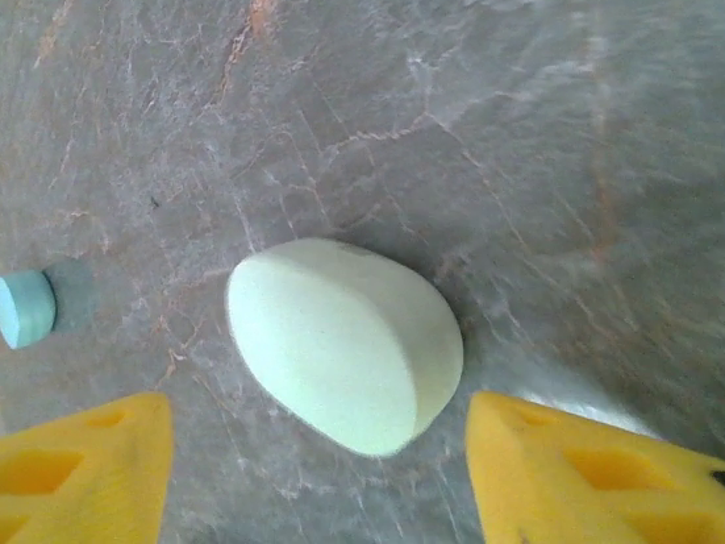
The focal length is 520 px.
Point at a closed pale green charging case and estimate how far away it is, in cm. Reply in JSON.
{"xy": [345, 348], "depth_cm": 10.5}
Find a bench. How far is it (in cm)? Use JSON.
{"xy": [444, 70], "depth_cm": 10.4}
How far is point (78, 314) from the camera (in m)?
0.300
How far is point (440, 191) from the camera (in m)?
0.111
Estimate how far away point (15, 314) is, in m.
0.309
